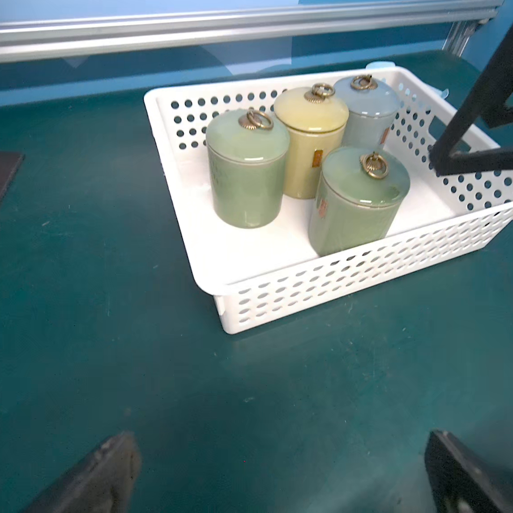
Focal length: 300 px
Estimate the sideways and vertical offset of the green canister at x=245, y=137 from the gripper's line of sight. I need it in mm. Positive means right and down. [-33, -64]
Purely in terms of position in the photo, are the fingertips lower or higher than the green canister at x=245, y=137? lower
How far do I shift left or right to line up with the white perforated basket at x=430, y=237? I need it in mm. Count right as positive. +130
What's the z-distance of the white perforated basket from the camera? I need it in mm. 265
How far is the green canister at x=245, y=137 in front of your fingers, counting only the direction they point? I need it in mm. 225
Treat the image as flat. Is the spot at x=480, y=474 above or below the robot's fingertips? below
